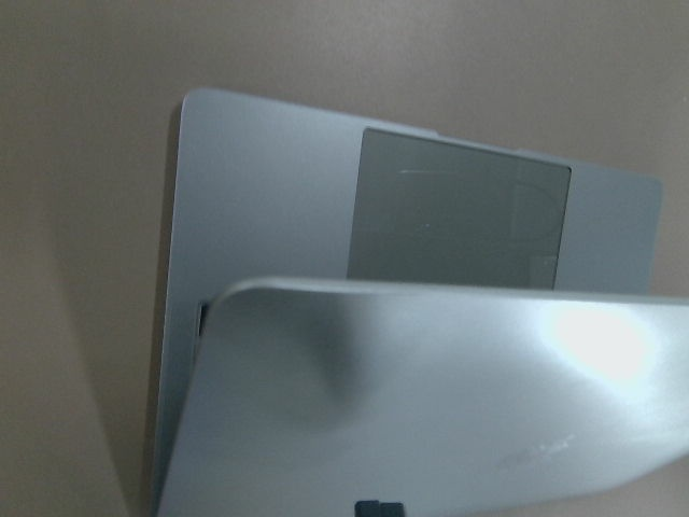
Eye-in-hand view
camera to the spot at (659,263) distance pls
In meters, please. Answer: Approx. 0.351 m
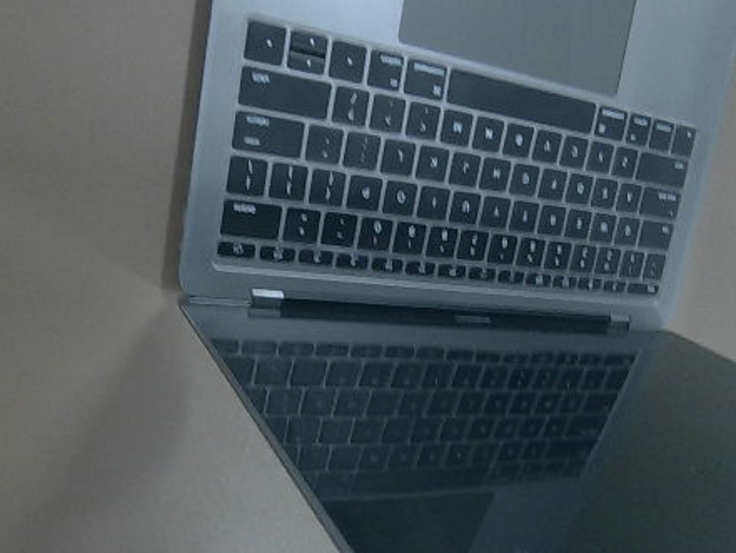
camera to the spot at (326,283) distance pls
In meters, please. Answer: Approx. 0.361 m
